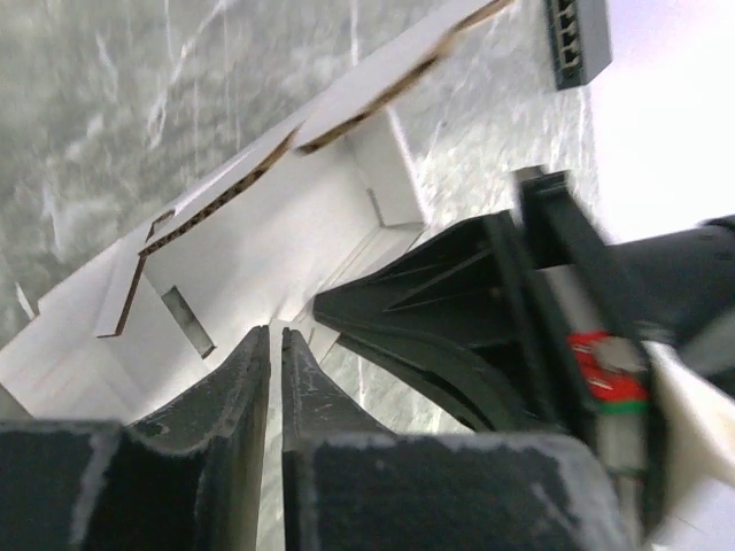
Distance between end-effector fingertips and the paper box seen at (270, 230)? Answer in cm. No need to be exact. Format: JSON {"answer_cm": 7}
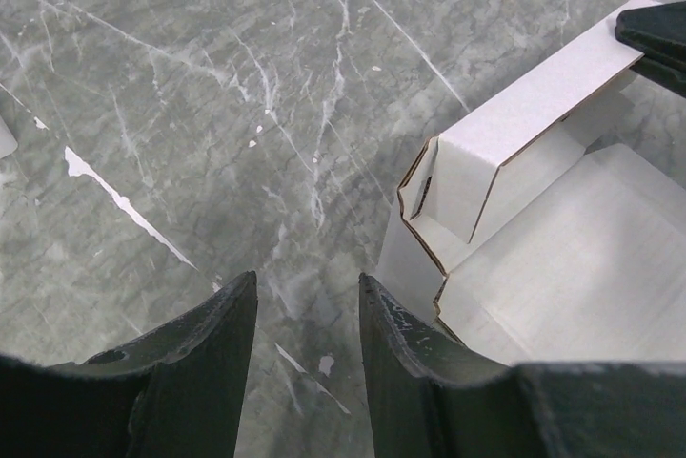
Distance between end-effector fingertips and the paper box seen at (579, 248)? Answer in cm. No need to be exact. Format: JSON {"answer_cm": 15}
